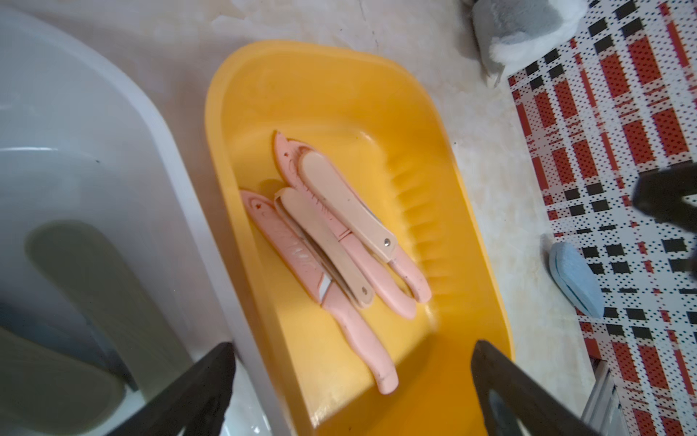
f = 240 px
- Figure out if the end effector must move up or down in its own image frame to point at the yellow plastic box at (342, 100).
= up
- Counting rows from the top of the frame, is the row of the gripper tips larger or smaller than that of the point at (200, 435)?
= smaller
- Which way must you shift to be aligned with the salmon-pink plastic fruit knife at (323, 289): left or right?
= left
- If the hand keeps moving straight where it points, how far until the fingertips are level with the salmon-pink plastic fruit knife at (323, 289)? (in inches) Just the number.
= 2.8
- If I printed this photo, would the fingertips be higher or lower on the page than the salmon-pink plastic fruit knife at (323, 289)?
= lower
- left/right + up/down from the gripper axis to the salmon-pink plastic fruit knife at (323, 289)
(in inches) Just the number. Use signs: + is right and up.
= [-0.8, -1.4]
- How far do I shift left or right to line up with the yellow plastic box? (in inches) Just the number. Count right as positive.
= -0.3
